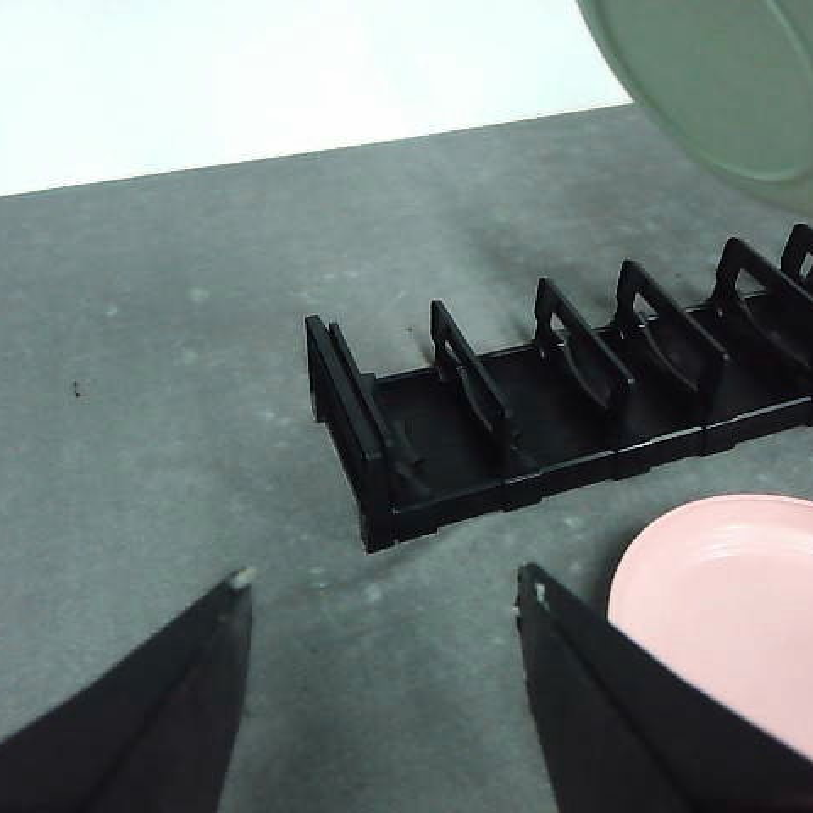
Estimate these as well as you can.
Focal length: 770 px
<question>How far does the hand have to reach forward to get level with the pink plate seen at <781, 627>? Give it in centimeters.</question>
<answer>~21.9 centimeters</answer>
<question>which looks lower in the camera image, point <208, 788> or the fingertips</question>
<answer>point <208, 788></answer>
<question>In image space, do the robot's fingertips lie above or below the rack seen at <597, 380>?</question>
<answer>below</answer>
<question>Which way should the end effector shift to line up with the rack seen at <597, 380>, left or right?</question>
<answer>right</answer>
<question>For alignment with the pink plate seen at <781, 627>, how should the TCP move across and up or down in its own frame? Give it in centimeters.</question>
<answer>right 19.6 centimeters / down 16.8 centimeters</answer>
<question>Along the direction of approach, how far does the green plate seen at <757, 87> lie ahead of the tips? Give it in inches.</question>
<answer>~6.6 inches</answer>
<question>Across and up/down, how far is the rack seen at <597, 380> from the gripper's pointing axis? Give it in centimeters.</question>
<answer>right 12.6 centimeters / down 7.6 centimeters</answer>
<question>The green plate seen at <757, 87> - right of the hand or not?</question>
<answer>yes</answer>
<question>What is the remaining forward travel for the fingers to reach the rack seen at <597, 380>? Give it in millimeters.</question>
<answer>~337 millimeters</answer>
